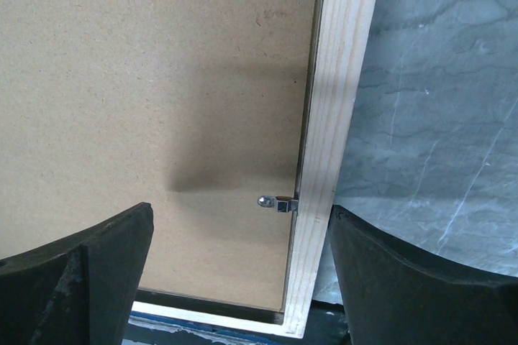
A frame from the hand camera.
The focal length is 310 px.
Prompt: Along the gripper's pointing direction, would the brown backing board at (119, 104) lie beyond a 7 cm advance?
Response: No

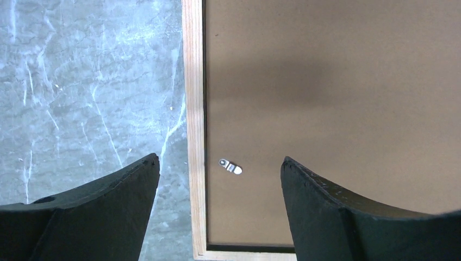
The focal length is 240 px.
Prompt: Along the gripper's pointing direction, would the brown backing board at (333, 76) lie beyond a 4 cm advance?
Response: Yes

